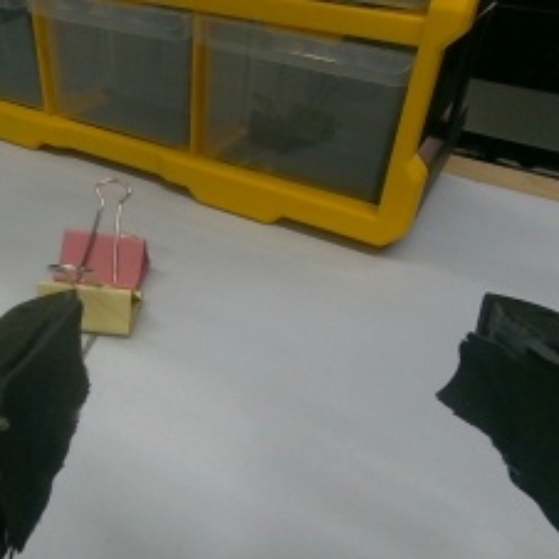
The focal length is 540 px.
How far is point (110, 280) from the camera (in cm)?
25.6
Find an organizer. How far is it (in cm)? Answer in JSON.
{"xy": [275, 102], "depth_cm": 29.2}
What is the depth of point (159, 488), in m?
0.179
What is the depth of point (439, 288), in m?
0.278
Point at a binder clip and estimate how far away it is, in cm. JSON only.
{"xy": [100, 268], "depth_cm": 25.9}
